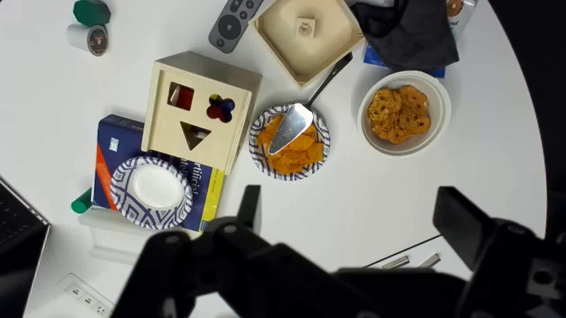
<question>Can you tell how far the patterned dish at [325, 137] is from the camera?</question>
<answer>The patterned dish at [325, 137] sits about 59.2cm away.</answer>
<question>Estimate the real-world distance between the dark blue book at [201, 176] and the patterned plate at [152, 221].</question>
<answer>Approximately 13.7cm.</answer>
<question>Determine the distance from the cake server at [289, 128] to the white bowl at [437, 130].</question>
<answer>Estimated: 25.4cm.</answer>
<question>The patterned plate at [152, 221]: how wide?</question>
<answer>That'd be about 15.1cm.</answer>
